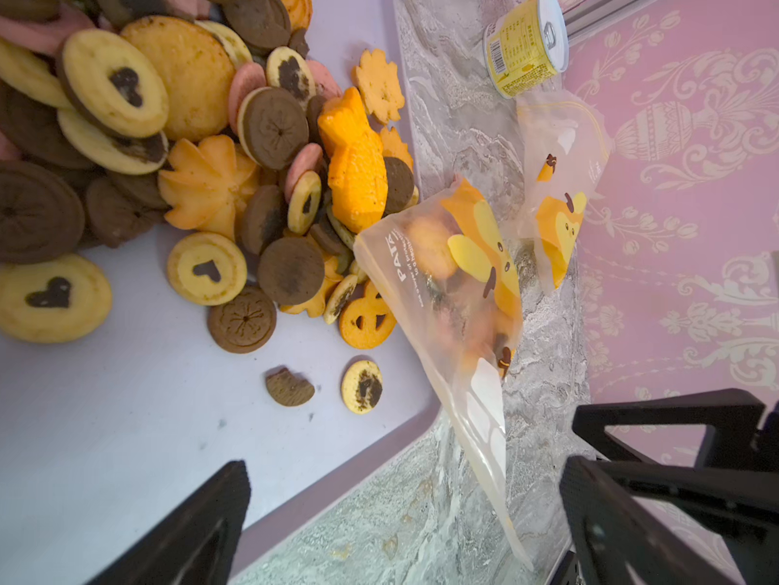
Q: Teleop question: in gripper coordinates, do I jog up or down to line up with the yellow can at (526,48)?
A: Up.
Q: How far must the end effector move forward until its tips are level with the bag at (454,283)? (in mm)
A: 118 mm.
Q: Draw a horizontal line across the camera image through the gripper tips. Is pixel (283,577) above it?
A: No.
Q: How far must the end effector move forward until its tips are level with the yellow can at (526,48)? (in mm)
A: 331 mm.
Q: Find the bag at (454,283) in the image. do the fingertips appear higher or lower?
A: Lower.
